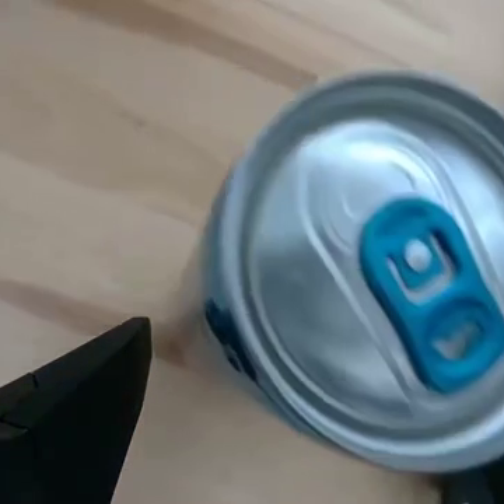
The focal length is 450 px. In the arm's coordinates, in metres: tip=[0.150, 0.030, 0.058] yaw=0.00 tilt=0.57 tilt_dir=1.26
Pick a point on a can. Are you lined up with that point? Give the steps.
Can: at (398, 268)
Going straight down, the gripper lands at: (295, 331)
Error right in the image: about -0.002 m
Error up in the image: about 0.007 m
Image right, in the arm's axes = (cos(yaw), sin(yaw)) = (cos(0.00), sin(0.00)) = (1.000, 0.000)
Image up, in the arm's axes = (-sin(yaw), cos(yaw)) = (0.000, 1.000)
Move = error right * image right + error up * image up = -0.002 * (1.000, 0.000) + 0.007 * (0.000, 1.000) = (-0.002, 0.007) m
Goal = tip + move = (0.150, 0.030) + (-0.002, 0.007) = (0.148, 0.037) m
Distance to move = sqrt((-0.002)^2 + 0.007^2) = 0.007 m
Lined up (within 0.02 m)? 0.007 < 0.02, so yes
